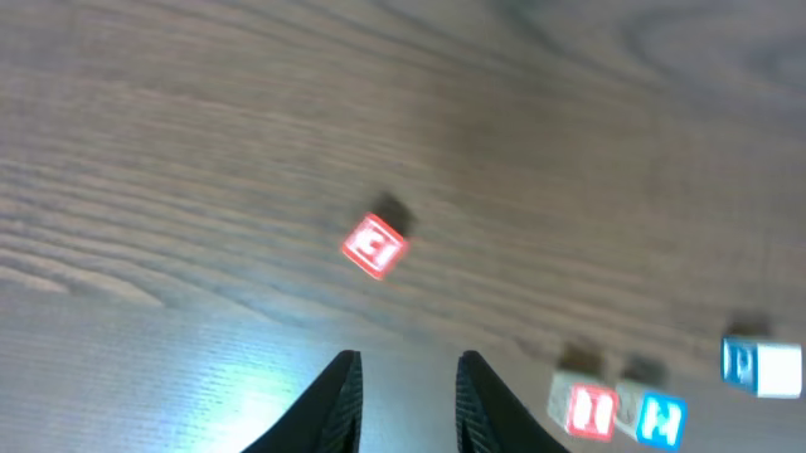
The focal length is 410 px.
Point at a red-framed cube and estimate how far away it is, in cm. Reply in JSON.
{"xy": [375, 246], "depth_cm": 25.0}
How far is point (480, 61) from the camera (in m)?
0.29
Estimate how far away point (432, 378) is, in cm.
27.8
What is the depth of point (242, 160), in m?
0.28
